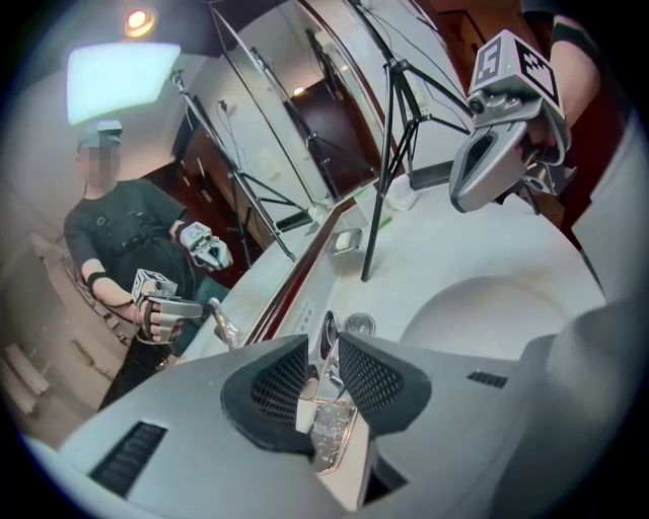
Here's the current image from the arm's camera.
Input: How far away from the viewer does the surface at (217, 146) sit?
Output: 450 mm
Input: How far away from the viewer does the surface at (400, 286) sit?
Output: 300 mm
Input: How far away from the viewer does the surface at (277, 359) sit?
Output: 73 mm
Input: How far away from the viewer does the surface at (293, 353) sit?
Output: 88 mm
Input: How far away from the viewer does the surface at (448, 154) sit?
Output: 467 mm
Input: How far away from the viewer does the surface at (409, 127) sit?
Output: 258 mm
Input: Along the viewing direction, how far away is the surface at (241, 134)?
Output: 672 mm
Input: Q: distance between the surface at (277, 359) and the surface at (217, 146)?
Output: 728 mm
